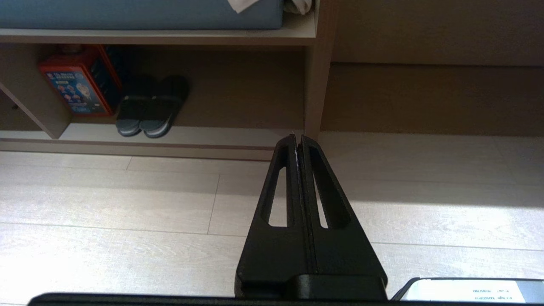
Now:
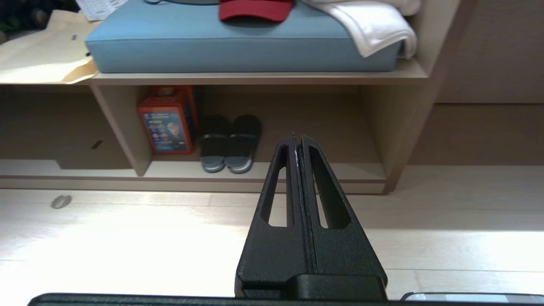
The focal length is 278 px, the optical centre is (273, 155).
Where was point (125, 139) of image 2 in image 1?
[23, 101]
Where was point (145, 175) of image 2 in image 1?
[61, 137]
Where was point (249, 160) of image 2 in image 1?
[165, 123]
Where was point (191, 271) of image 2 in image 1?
[96, 234]
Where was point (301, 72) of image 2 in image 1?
[176, 30]
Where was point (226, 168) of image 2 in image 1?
[141, 132]
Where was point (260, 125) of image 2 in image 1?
[188, 86]
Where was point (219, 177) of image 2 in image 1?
[134, 141]
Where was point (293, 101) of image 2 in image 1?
[231, 59]
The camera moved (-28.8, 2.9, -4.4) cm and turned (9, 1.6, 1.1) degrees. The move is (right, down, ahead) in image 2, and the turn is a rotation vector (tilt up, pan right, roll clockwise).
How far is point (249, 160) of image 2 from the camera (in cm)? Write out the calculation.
Match in image 1: (165, 123)
Lens distortion: small
Corrected for the turn = (165, 123) rotated by (-9, -1.6, -1.1) degrees = (156, 169)
Disparity in x = 156 − 249 = -93 px
Pixels from centre = 156 − 273 = -117 px
Depth = (focal length × move right − pixels from centre × move ahead) / disparity = (278 × (-28.8) − (-117) × (-4.4)) / (-93) = (-8006.4 − 514.8) / (-93) = -8521.2 / (-93) = 91.6 cm
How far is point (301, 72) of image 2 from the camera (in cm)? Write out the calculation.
Match in image 1: (176, 30)
Lens distortion: small
Corrected for the turn = (176, 30) rotated by (-9, -1.6, -1.1) degrees = (171, 80)
Disparity in x = 171 − 301 = -130 px
Pixels from centre = 171 − 273 = -102 px
Depth = (focal length × move right − pixels from centre × move ahead) / disparity = (278 × (-28.8) − (-102) × (-4.4)) / (-130) = (-8006.4 − 448.8) / (-130) = -8455.2 / (-130) = 65.0 cm
